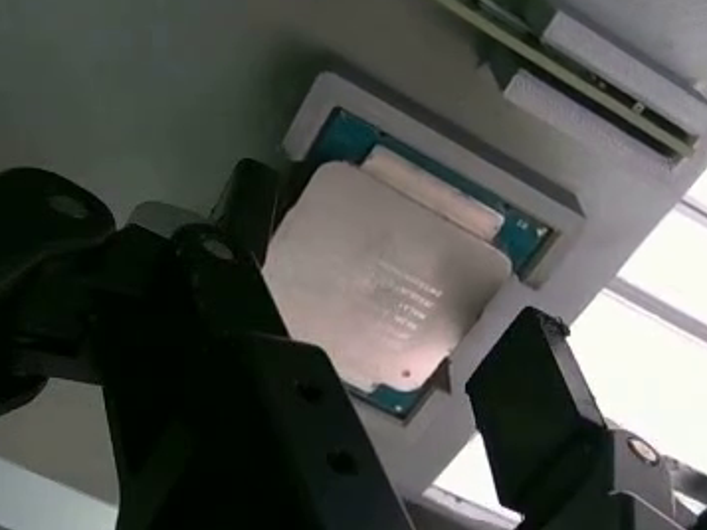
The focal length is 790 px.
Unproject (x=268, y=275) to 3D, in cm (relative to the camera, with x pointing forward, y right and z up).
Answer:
(15.3, -1.7, -0.2)

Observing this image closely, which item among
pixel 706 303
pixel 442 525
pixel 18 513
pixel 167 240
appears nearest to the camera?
pixel 442 525

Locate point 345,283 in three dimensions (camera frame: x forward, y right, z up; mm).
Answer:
(153, -2, -4)

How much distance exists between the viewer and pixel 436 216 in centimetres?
14.7

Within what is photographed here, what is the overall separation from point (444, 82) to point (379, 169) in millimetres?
21

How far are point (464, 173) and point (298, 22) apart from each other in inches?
1.61

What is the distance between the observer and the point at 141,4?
14.5cm

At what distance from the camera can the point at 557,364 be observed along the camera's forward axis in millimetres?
133

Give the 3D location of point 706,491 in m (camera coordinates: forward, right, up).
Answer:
(0.205, 0.094, -0.060)

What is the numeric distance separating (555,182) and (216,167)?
0.067 m

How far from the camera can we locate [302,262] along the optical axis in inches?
5.96

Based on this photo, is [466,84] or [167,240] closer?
[167,240]

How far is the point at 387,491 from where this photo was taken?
7.7 centimetres

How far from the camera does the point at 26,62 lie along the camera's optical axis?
0.151m

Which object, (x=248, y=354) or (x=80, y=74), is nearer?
(x=248, y=354)

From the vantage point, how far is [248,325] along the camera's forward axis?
0.098 meters

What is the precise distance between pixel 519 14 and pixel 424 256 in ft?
0.151

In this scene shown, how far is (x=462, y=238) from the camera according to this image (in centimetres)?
14.8

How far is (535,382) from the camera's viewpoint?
0.441 ft

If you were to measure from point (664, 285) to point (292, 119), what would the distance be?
90 millimetres

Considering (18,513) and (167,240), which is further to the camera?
(18,513)

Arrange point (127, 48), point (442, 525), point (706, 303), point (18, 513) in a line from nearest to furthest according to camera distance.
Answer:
point (442, 525) < point (127, 48) < point (706, 303) < point (18, 513)

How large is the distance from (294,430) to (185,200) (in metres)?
0.095
